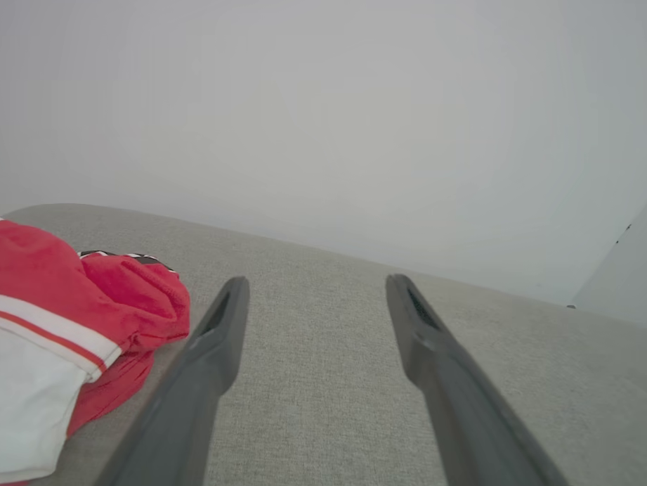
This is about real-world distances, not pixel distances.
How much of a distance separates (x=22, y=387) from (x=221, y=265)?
0.710ft

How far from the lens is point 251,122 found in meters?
0.514

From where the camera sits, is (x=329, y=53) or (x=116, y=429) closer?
(x=116, y=429)

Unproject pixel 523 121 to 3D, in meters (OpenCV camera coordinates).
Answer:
(0.335, -0.205, 0.569)

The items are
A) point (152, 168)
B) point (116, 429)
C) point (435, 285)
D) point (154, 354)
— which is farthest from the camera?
point (152, 168)

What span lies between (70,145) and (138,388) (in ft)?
1.503

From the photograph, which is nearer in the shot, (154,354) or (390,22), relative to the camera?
(154,354)

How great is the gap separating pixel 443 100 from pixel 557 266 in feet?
1.492

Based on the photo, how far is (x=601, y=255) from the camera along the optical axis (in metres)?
0.736

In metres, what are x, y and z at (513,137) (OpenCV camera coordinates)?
(0.325, -0.180, 0.580)

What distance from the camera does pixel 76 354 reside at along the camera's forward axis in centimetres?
16.8

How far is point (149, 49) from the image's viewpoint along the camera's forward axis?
455 millimetres

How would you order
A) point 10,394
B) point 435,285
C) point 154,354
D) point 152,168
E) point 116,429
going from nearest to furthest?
1. point 10,394
2. point 116,429
3. point 154,354
4. point 435,285
5. point 152,168

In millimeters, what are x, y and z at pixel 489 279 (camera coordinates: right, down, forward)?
(344, 76, 715)

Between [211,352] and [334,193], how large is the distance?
0.520 metres

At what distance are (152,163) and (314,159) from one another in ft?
0.836

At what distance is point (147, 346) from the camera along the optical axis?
0.202 meters

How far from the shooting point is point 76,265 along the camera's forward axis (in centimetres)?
20.1

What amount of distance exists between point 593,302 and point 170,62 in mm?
975

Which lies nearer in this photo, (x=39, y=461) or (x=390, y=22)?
(x=39, y=461)

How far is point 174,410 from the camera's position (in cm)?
6.4

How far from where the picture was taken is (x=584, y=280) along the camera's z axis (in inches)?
29.98

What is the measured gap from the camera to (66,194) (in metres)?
0.540
